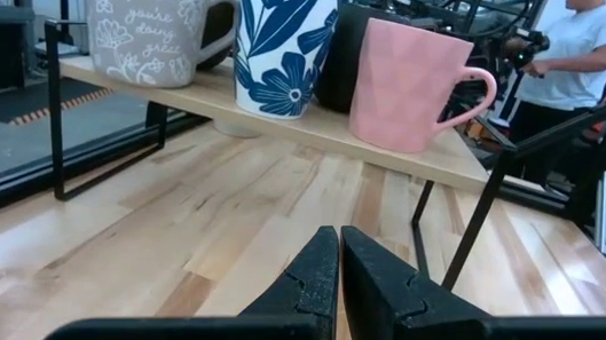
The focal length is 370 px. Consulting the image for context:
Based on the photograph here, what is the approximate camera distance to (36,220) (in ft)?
1.188

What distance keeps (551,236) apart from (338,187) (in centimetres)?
37.7

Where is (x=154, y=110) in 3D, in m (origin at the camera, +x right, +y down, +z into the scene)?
(-0.233, -0.093, 0.581)

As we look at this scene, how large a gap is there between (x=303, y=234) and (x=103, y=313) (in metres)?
0.226

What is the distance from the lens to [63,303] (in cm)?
28.1

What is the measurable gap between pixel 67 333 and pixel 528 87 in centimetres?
235.5

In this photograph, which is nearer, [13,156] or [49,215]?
[49,215]

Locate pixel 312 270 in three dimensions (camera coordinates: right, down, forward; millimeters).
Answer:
(2, 20, 74)

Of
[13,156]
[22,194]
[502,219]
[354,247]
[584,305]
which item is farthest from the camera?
[13,156]

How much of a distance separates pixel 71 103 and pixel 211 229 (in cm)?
338.5

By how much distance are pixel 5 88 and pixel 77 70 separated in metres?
3.655

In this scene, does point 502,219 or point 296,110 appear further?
point 502,219

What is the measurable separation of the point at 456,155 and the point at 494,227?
0.314 meters

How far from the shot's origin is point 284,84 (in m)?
0.317

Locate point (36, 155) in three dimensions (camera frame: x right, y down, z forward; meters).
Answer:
(-1.639, -0.091, 2.262)

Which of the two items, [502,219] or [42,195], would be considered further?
[502,219]

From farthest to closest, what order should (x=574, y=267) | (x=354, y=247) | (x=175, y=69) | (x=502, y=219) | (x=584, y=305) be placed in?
(x=502, y=219), (x=574, y=267), (x=584, y=305), (x=175, y=69), (x=354, y=247)

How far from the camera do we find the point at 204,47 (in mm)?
387

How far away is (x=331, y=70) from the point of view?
0.399m

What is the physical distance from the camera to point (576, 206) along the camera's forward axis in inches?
28.32

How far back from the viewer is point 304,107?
350mm

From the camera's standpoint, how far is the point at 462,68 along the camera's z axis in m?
0.310

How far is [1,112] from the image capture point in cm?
269.9
